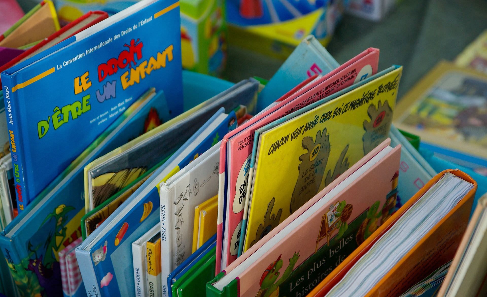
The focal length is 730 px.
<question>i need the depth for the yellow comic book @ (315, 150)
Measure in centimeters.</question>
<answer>78.2 cm</answer>
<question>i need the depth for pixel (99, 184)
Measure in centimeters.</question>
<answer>78.7 cm</answer>
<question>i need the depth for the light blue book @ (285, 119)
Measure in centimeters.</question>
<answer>71.9 cm</answer>
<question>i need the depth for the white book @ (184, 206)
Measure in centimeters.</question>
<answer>75.2 cm</answer>
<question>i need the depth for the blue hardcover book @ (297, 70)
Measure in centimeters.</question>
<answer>97.0 cm</answer>
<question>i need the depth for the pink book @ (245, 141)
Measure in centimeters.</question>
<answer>69.5 cm</answer>
